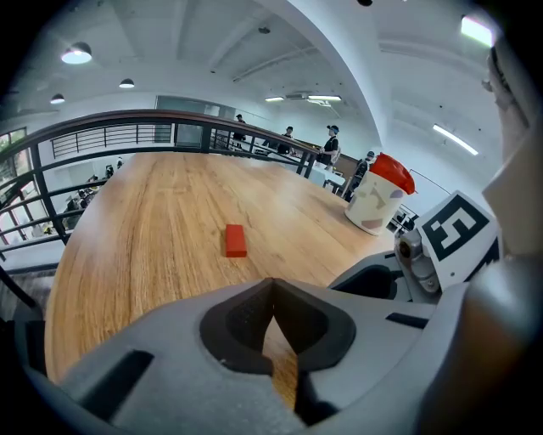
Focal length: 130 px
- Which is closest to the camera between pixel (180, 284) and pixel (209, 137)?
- pixel (180, 284)
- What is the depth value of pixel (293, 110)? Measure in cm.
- The camera is 538.5 centimetres from pixel (293, 110).
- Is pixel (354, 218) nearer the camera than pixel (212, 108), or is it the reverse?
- It looks like pixel (354, 218) is nearer.
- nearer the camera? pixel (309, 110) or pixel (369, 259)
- Looks like pixel (369, 259).
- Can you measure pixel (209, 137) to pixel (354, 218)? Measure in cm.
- It comes to 98.3 centimetres.
